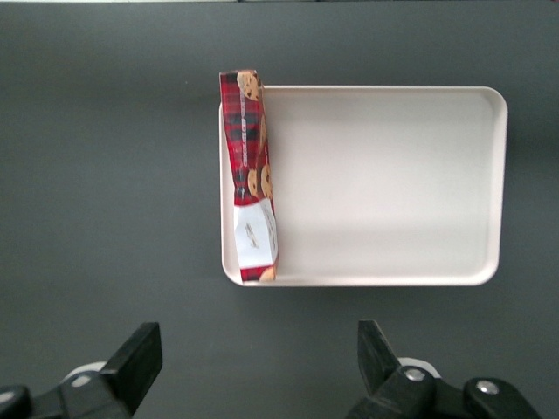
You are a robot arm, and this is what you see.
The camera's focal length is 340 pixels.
* **proximity winner the spot at pixel column 239, row 117 vs the spot at pixel column 28, row 258:** the spot at pixel column 239, row 117
* **depth of the spot at pixel column 150, row 232:** 465 millimetres
* **camera depth of the spot at pixel column 430, row 33:** 436 millimetres
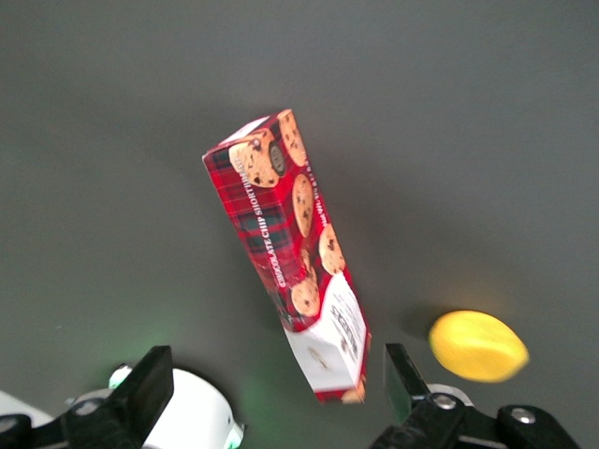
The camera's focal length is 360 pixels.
* **proximity winner the spot at pixel column 504, row 140 vs the spot at pixel column 471, row 307:** the spot at pixel column 504, row 140
* **depth of the spot at pixel column 153, row 266:** 409 millimetres
* **camera depth of the spot at pixel column 207, row 189:** 352 millimetres
